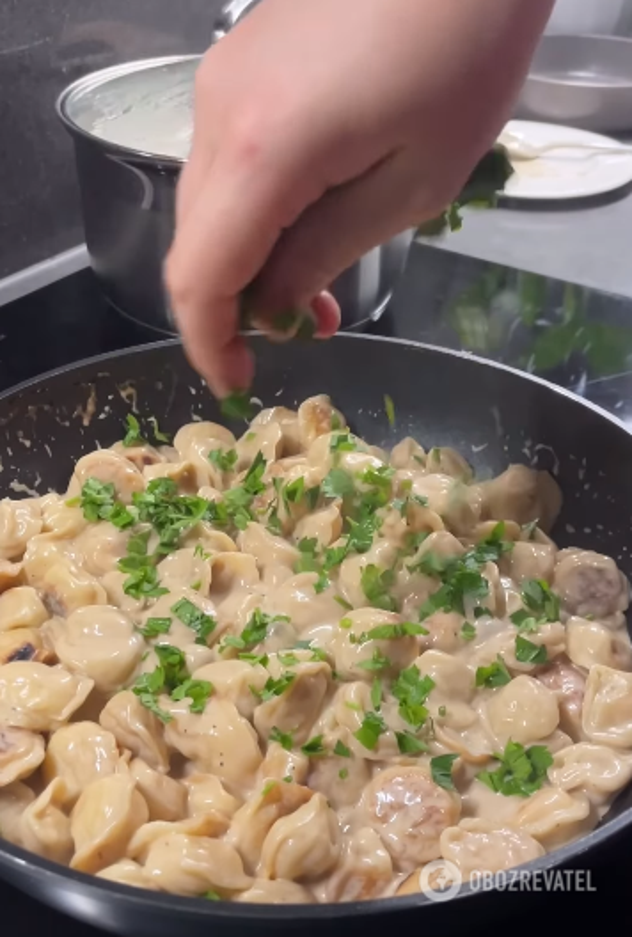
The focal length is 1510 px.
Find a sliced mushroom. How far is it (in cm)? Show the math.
Pixel: (409, 813)
Edges: (389, 769), (428, 861)
Span in the image = sqrt((428 - 389)**2 + (861 - 769)**2) = 100 px
Actual span ~ 3.0 cm
Depth = focal length * actual span / span in the image = 1510 * 3.0 / 100 = 45.3 cm
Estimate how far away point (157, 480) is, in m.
0.568
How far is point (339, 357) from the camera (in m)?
0.603
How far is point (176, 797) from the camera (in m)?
0.462
